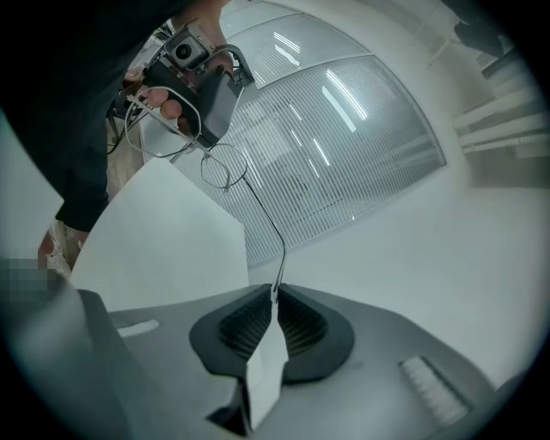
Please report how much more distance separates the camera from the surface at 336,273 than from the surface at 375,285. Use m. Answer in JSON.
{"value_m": 0.121}
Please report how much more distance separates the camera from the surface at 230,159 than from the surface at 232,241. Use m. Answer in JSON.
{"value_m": 0.119}
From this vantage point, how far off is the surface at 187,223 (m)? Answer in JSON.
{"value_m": 0.434}
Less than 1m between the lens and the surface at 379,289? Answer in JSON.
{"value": true}
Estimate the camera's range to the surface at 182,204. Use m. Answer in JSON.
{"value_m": 0.443}
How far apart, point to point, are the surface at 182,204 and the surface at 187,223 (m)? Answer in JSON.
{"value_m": 0.084}
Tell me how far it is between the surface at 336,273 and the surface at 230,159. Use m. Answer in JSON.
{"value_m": 0.877}
